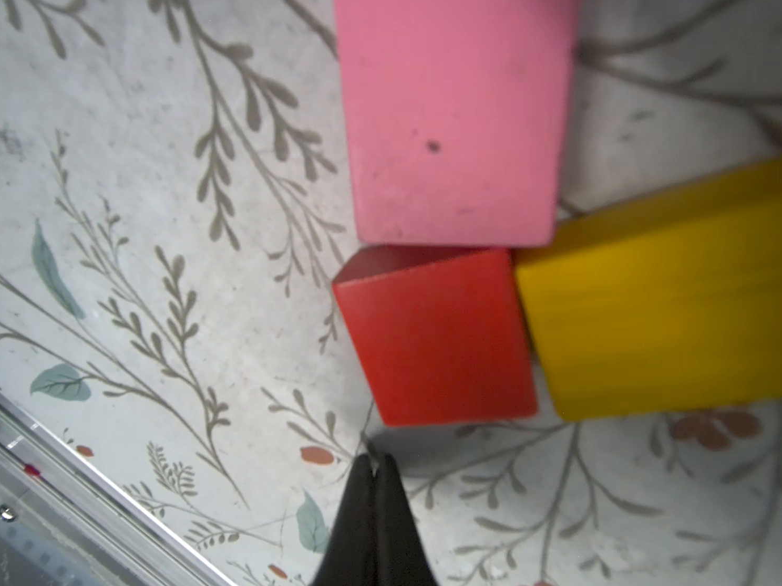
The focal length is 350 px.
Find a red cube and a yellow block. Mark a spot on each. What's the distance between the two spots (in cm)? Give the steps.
Red cube: at (430, 302), depth ~ 5.7 cm
Yellow block: at (713, 294), depth ~ 4.7 cm
Difference in the image plane ~ 3.6 cm
Depth difference = 5.7 - 4.7 = 1.0 cm
Distance = sqrt(difference in the image plane**2 + depth difference**2) = sqrt(3.6**2 + 1.0**2) = 3.7 cm
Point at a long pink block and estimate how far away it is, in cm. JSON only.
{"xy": [454, 38], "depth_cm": 4.2}
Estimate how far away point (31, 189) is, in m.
0.090
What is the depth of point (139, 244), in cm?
8.8
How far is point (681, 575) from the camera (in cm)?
8.5
